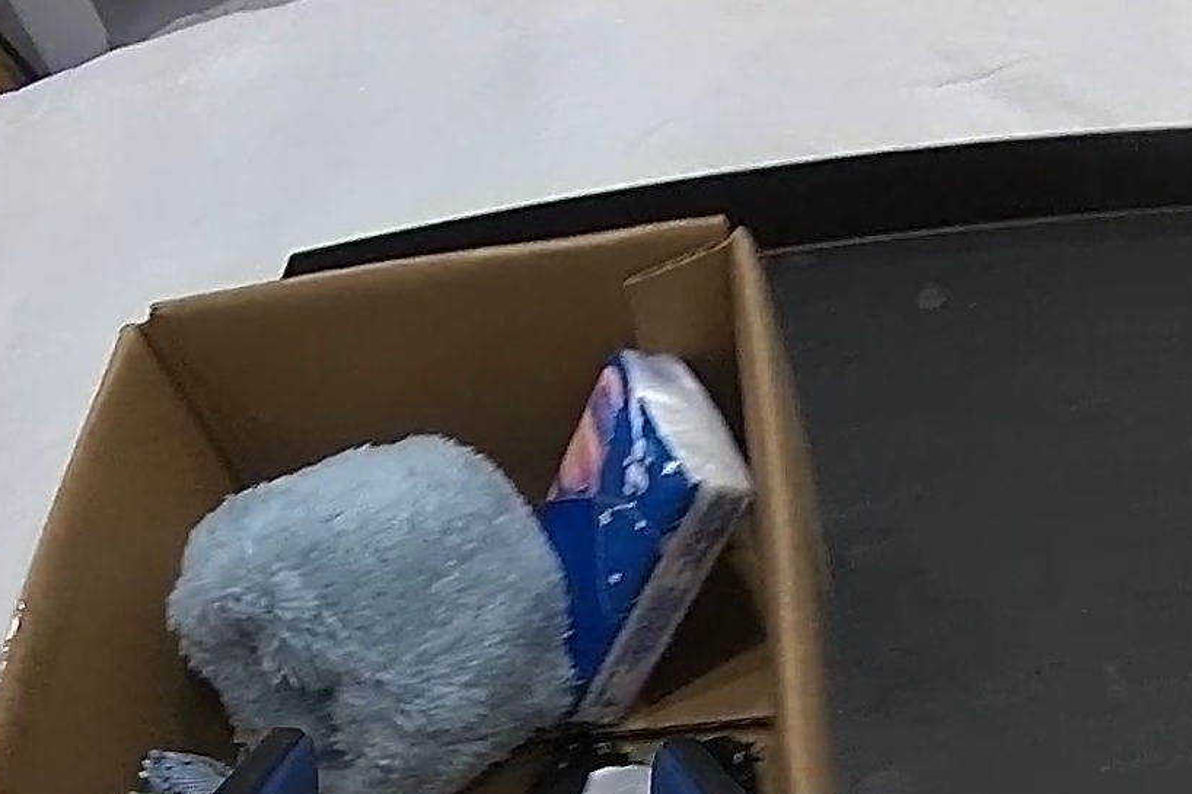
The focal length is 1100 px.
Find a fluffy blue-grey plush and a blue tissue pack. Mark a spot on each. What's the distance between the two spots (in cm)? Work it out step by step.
Fluffy blue-grey plush: pixel (375, 602), depth ≈ 20.8 cm
Blue tissue pack: pixel (641, 510), depth ≈ 21.9 cm
Difference in the image plane ≈ 5.5 cm
Depth difference = 21.9 - 20.8 = 1.1 cm
Distance = sqrt(difference in the image plane^2 + depth difference^2) = sqrt(5.5^2 + 1.1^2) = 5.6 cm
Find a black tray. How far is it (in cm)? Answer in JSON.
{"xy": [1103, 602], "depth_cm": 24.5}
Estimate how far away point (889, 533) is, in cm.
27.8
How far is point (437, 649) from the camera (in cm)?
20.9
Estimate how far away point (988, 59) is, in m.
0.410
